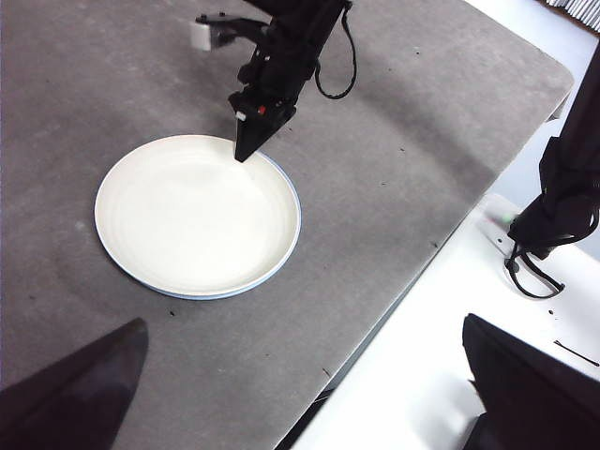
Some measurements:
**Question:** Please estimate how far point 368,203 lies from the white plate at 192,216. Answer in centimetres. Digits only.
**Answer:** 22.0

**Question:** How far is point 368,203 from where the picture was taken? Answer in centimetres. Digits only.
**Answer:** 54.7

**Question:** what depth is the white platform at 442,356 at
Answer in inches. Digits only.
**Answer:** 17.7

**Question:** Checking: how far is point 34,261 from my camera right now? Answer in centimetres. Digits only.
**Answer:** 40.8

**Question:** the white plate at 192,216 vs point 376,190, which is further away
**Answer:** point 376,190

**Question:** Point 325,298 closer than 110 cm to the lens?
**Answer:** yes

